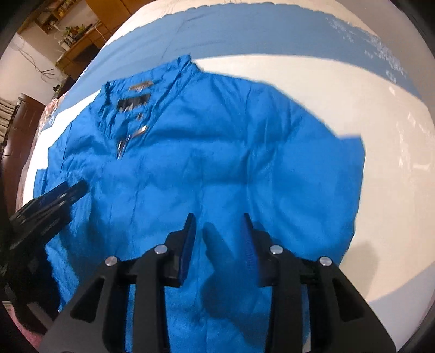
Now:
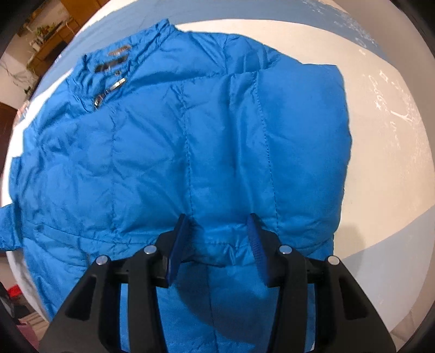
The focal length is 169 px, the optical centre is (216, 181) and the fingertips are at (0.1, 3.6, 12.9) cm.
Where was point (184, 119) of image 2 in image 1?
[202, 196]
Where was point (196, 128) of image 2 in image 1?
[212, 207]
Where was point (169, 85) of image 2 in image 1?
[189, 152]
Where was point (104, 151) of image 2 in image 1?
[128, 208]
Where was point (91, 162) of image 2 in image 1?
[115, 214]
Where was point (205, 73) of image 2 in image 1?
[224, 138]
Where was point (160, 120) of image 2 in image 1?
[179, 191]
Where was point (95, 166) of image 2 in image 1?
[119, 218]
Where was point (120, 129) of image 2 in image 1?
[143, 189]
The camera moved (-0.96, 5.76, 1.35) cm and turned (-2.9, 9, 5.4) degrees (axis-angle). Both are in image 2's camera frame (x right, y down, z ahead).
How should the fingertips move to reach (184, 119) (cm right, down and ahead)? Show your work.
In image 1: (202, 196)
Lens distortion: small
Without the rotation = (202, 196) rotated by (2.9, -9, -5.4) degrees = (176, 190)
Shift in y = 190 - 119 = 71 px
Pixels from centre = 190 - 181 = 9 px
Depth = (focal length · move down - pixels from centre · move ahead) / shift = (169 · 5.76 - 9 · 1.35) / 71 = (973.44 - 12.15) / 71 = 961.29 / 71 = 13.5 cm
Right of the camera ≈ -2.7 cm
Down from the camera ≈ -5.3 cm
From the fingertips = (right, down, depth) - fingertips = (-2.7, -5.3, 13.5) - (0.1, 3.6, 12.9) = (-2.8, -8.9, 0.6) cm
Would closing now pinch that exact spot? no
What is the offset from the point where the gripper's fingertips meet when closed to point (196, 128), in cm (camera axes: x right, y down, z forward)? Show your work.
In image 1: (212, 207)
Lens distortion: small
Without the rotation = (212, 207) rotated by (2.9, -9, -5.4) degrees = (187, 200)
Shift in y = 200 - 128 = 72 px
Pixels from centre = 200 - 181 = 19 px
Depth = (focal length · move down - pixels from centre · move ahead) / shift = (169 · 5.76 - 19 · 1.35) / 72 = (973.44 - 25.65) / 72 = 947.79 / 72 = 13.2 cm
Right of the camera ≈ -1.6 cm
Down from the camera ≈ -4.3 cm
From the fingertips = (right, down, depth) - fingertips = (-1.6, -4.3, 13.2) - (0.1, 3.6, 12.9) = (-1.7, -7.9, 0.3) cm
Would closing now pinch that exact spot? no
